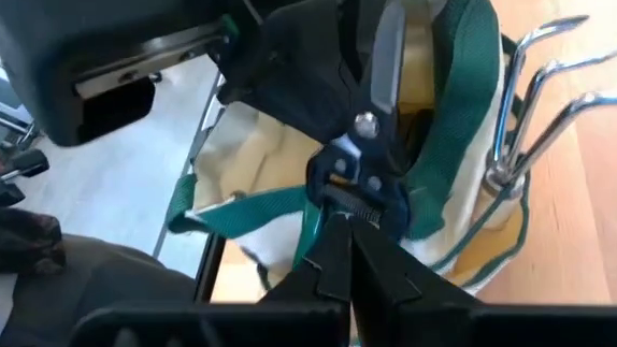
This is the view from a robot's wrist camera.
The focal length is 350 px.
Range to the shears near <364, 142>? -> 12.8 cm.
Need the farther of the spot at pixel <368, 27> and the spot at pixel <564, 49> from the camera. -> The spot at pixel <564, 49>.
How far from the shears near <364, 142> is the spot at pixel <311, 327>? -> Estimated: 9.9 cm.
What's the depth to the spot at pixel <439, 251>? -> Approximately 13.1 cm.
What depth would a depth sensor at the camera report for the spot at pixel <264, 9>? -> 10.9 cm or so.
